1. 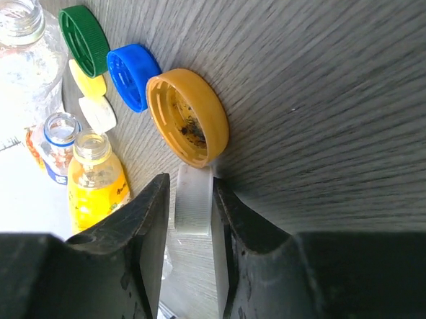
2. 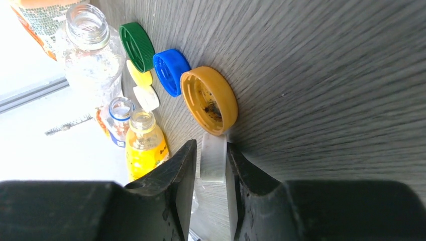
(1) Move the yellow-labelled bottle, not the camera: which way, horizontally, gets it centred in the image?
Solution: right
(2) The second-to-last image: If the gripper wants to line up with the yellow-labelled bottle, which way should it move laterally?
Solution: left
